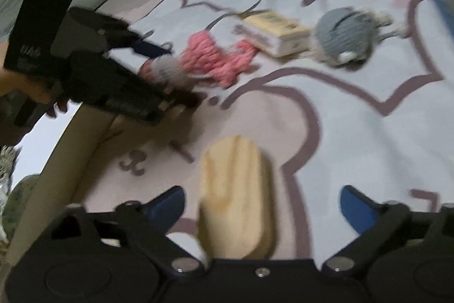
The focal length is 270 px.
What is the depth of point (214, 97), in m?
0.26
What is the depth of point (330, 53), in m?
0.23
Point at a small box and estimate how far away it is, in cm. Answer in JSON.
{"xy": [276, 34], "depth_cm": 24.5}
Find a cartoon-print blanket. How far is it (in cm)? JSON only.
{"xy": [398, 127], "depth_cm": 17.5}
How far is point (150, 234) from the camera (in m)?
0.07
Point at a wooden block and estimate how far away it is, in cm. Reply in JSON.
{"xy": [236, 227], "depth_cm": 14.4}
